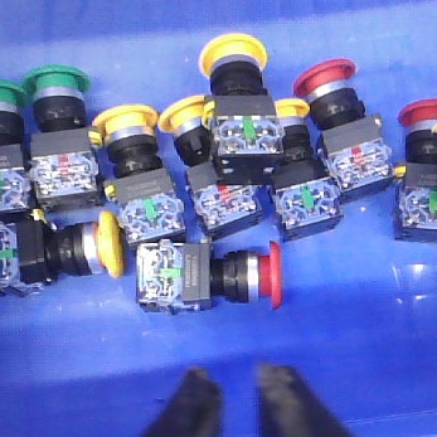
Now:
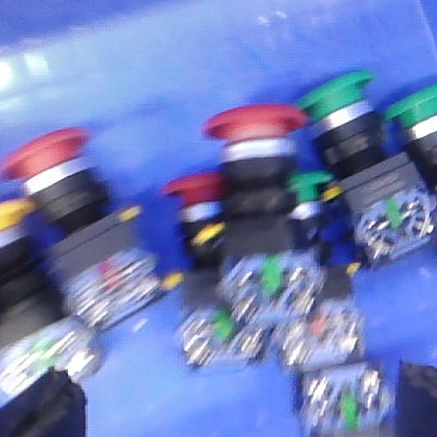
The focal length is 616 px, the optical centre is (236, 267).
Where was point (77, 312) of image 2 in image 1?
[333, 176]
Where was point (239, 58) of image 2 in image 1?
out of view
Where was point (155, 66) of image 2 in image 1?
[401, 39]
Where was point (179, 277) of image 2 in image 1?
[404, 168]
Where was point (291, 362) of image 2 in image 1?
out of view
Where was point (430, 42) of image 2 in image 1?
out of view
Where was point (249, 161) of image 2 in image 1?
out of view
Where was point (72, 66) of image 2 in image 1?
[345, 32]
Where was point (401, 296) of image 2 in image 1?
out of view
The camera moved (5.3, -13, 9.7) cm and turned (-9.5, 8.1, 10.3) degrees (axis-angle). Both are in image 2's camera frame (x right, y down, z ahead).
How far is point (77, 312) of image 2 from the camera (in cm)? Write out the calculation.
Match in image 1: (333, 176)
Lens distortion: small
With the camera's turn undone = (333, 176) rotated by (9.5, -8.1, -10.3) degrees = (220, 61)
Shift in y = 61 − 312 = -251 px
Pixels from centre = 61 − 267 = -206 px
Depth = (focal length × move down − pixels from centre × move ahead) / shift = (616 × (-13) − (-206) × 9.7) / (-251) = (-8008 − (-1998.2)) / (-251) = -6009.8 / (-251) = 23.9 cm
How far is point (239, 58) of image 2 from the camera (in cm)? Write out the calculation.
Match in image 1: out of view, so can't triangulate
Depth ≈ 27.9 cm
